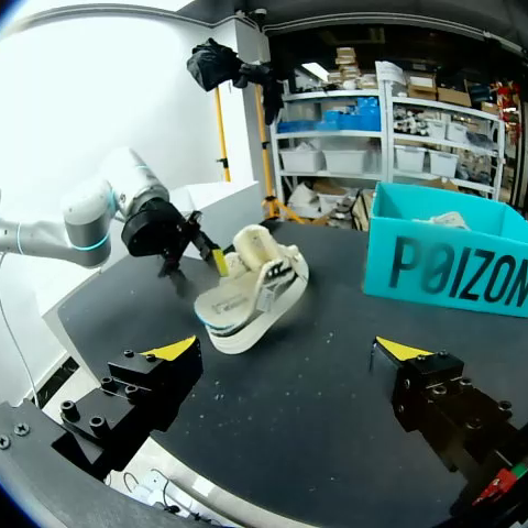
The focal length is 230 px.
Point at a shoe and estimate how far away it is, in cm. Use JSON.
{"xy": [266, 281], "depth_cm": 35.7}
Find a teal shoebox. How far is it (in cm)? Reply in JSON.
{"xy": [437, 264], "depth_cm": 33.0}
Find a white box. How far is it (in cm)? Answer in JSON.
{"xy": [410, 156], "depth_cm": 175.6}
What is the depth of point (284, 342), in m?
0.35
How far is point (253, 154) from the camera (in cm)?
224.0
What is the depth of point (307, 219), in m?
2.61
